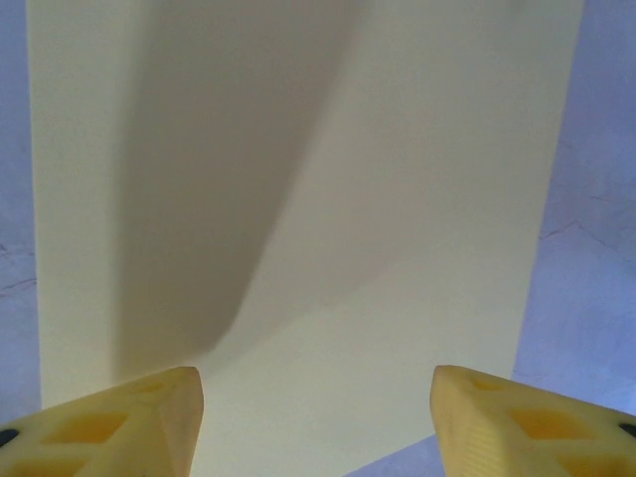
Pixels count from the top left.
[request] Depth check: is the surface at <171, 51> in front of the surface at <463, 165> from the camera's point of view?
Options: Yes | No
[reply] Yes
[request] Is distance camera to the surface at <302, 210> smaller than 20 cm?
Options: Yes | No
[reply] Yes
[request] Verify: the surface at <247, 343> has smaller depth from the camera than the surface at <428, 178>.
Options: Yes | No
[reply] Yes
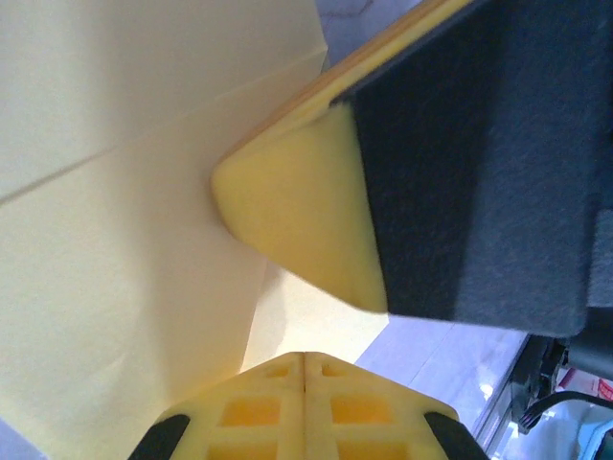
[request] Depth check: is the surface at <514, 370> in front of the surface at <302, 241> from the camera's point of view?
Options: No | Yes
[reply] No
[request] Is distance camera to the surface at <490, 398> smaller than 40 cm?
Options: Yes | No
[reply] Yes
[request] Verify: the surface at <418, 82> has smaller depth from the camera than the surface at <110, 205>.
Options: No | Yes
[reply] Yes
